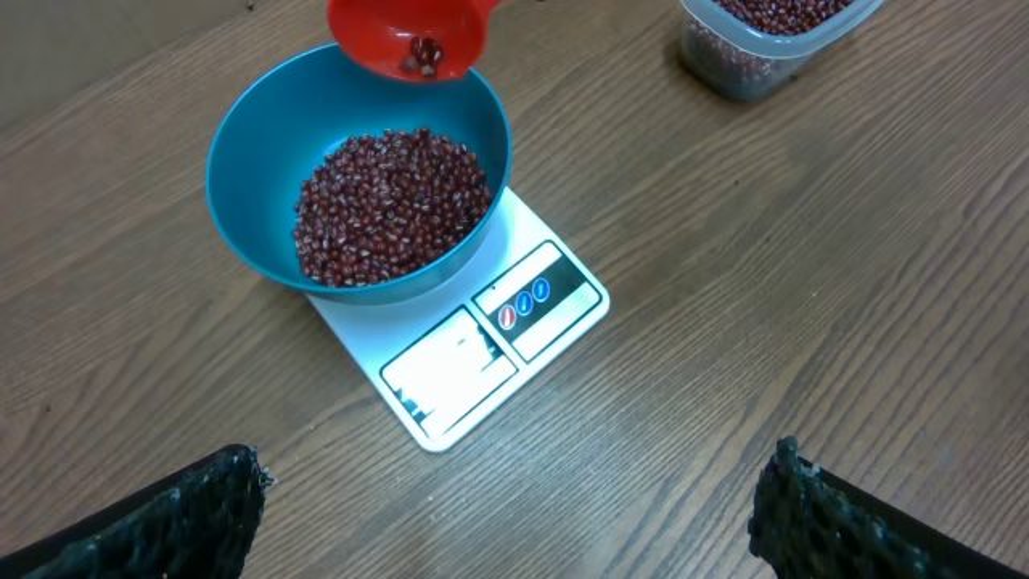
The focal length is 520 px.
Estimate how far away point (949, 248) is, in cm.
36.9
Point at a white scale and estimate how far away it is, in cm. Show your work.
Location: (452, 346)
Edges: (370, 380), (559, 238)
Span in pixels = sqrt((559 - 370)^2 + (380 - 238)^2) = 236 px
Real span ≈ 15.2 cm
Distance = focal length * real span / span in pixels = 520 * 15.2 / 236 = 33.5 cm
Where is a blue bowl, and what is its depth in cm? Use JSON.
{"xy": [319, 102], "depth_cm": 33.5}
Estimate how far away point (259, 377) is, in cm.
34.1
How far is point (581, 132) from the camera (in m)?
0.41
